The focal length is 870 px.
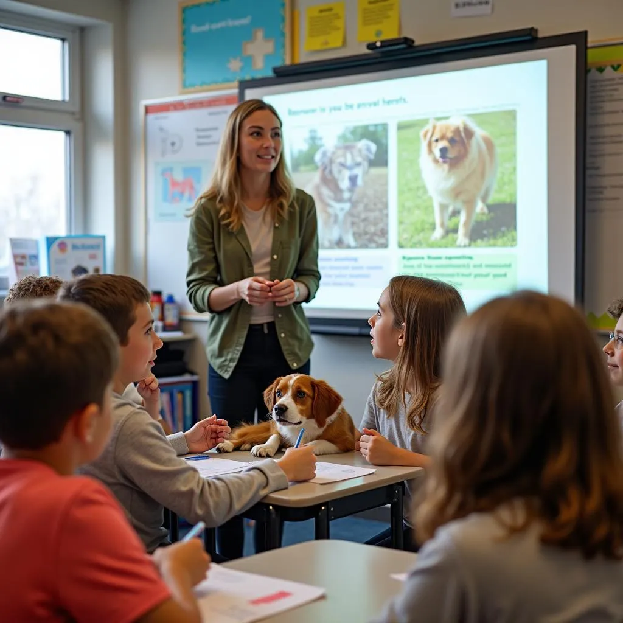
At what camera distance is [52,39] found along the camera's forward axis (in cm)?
498

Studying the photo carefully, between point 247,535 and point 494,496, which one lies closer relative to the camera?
point 494,496

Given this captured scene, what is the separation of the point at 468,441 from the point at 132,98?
447 cm

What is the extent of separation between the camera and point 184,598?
3.62 ft

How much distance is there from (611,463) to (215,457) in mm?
1474

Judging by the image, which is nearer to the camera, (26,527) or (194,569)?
(26,527)

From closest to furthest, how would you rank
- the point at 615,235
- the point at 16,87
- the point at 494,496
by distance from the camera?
the point at 494,496 < the point at 615,235 < the point at 16,87

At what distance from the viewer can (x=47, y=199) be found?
501cm

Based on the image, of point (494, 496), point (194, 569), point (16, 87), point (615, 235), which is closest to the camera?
point (494, 496)

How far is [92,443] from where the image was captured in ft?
3.66

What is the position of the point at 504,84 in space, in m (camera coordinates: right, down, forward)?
(0.80, -0.94, 3.61)

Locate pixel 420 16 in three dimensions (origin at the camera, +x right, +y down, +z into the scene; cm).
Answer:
(49, -132, 388)

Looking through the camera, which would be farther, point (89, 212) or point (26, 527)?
point (89, 212)

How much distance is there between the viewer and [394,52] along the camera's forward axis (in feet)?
12.7

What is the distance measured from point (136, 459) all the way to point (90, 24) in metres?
3.96

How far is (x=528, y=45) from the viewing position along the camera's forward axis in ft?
11.5

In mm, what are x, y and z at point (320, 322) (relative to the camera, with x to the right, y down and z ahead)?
(43, 52, 4230)

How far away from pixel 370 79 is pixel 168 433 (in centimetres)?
199

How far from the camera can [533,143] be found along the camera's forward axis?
354 cm

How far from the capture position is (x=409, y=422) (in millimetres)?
2369

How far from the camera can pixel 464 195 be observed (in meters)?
3.78

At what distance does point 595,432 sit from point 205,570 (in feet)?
1.97

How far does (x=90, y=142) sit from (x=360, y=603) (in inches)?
170
